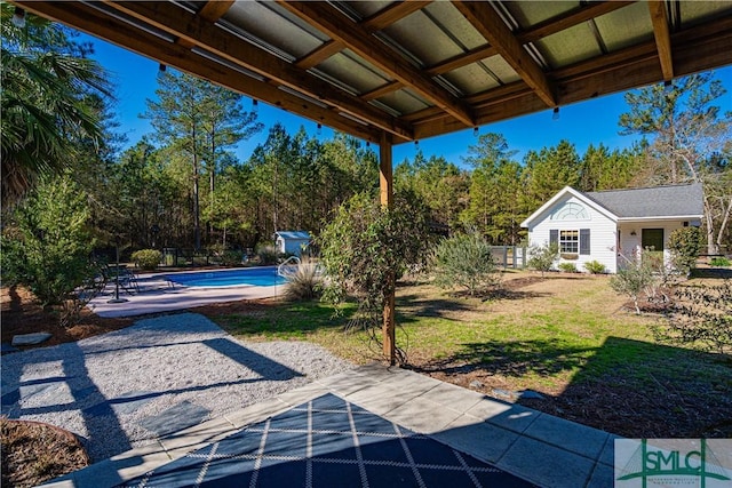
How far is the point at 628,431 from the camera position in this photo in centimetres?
273

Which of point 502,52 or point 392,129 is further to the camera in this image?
point 392,129

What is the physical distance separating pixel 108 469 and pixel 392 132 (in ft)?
13.1

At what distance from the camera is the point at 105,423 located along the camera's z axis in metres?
2.98

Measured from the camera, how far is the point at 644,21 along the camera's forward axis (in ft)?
7.61

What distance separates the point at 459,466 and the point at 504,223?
27.9 m

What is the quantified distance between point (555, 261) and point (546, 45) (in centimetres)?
1510

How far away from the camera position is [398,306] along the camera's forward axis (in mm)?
8281

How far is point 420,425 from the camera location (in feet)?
9.12

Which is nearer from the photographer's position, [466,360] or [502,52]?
[502,52]

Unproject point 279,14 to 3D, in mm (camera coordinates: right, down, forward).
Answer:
(-581, -1547, 2240)

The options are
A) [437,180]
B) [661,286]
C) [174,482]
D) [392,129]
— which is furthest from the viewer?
[437,180]

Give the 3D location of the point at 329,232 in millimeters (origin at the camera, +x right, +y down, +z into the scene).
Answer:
(-421, -134, 3895)

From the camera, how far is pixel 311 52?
8.75 ft

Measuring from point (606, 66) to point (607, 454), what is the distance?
3095mm

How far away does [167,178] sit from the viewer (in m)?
23.0

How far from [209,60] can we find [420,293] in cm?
891

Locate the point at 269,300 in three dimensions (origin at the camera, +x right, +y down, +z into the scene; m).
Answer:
(-2.70, 1.57, 9.30)

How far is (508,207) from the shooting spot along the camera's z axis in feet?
90.6

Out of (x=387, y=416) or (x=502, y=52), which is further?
(x=387, y=416)

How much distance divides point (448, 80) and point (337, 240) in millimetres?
1984

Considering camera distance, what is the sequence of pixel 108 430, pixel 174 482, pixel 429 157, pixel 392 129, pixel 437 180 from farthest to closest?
pixel 429 157 > pixel 437 180 > pixel 392 129 > pixel 108 430 > pixel 174 482

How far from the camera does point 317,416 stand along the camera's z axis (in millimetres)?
2971
